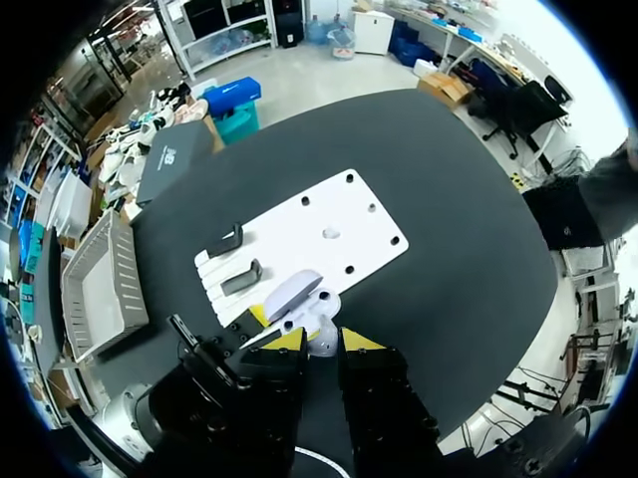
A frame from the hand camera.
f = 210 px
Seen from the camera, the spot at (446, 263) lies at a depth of 30.0 centimeters.
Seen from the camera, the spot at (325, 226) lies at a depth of 30.4 centimeters.
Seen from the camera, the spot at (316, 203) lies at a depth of 31.3 centimeters.
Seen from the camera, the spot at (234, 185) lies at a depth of 33.2 centimeters.
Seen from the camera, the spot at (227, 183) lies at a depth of 33.4 centimeters.
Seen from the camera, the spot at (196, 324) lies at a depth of 27.5 centimeters.
